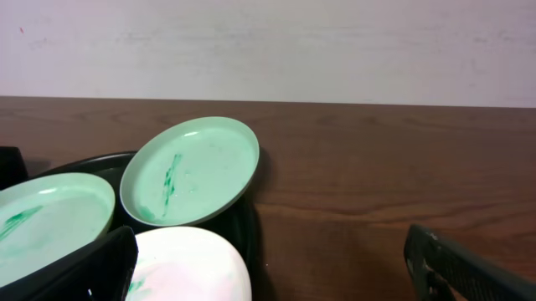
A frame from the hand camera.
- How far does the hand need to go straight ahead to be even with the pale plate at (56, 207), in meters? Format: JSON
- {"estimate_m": 0.204}
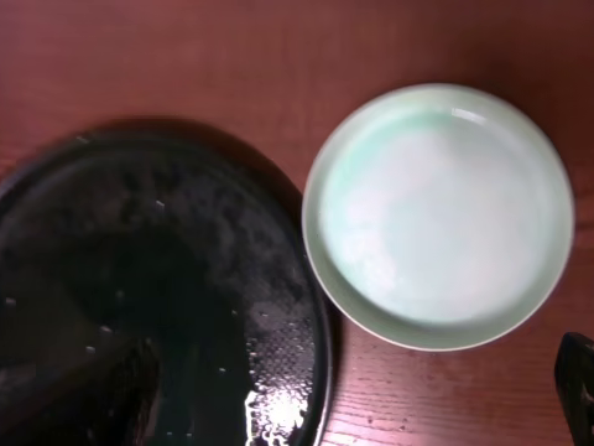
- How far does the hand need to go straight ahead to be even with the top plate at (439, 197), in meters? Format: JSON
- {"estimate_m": 0.212}
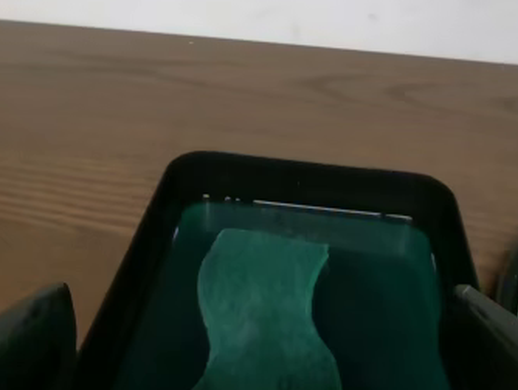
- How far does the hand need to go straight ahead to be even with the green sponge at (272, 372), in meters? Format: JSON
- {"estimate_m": 0.085}
